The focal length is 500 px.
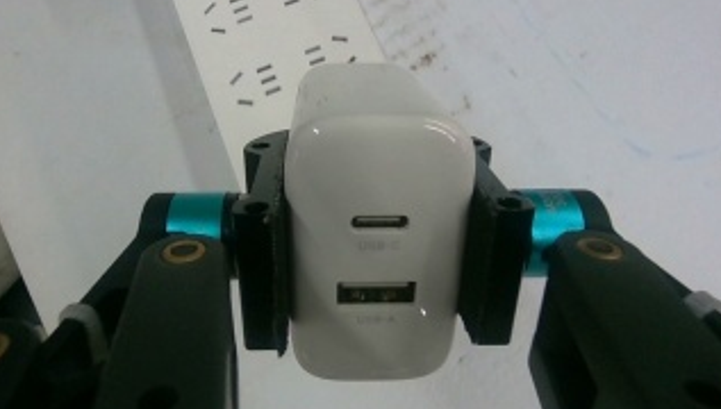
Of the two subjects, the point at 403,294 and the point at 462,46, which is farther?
the point at 462,46

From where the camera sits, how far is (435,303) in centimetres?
9.9

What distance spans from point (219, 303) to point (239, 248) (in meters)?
0.019

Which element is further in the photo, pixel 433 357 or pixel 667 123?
pixel 667 123

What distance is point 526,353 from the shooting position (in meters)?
0.240

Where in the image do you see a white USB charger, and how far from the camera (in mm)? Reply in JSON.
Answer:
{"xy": [378, 228], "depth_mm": 90}

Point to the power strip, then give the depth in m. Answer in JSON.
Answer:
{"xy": [262, 14], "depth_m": 0.242}

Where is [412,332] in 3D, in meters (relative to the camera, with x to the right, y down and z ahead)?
(0.010, 0.026, 0.101)

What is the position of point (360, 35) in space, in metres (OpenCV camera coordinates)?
(0.000, -0.083, 0.240)

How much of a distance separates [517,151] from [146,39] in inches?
8.37

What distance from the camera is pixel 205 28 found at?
24.0cm

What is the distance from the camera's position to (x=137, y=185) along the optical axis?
0.830ft

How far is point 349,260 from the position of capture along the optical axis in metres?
0.093

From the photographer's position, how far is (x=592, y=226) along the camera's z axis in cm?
8.4

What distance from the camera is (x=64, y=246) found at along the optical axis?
245 millimetres

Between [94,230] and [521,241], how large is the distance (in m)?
0.232

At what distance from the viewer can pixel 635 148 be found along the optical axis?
10.33 inches

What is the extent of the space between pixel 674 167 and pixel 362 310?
230 mm

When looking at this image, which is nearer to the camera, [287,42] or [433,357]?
[433,357]
